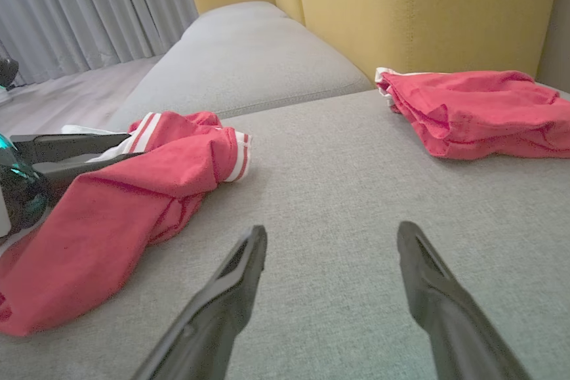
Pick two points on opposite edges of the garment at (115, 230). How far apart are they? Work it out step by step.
Actual span ≈ 5.9 cm
Opposite edges: (73, 182), (138, 257)
Span in pixels = √((138 − 73)² + (257 − 182)²) = 99 px
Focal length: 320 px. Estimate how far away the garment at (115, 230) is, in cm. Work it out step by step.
Depth = focal length × actual span ÷ span in pixels = 320 × 5.9 ÷ 99 = 19.1 cm
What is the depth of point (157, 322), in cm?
19.1
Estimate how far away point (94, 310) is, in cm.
20.1
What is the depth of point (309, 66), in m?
0.695
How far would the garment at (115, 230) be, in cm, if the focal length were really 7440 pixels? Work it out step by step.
Depth = focal length × actual span ÷ span in pixels = 7440 × 5.9 ÷ 99 = 443.4 cm
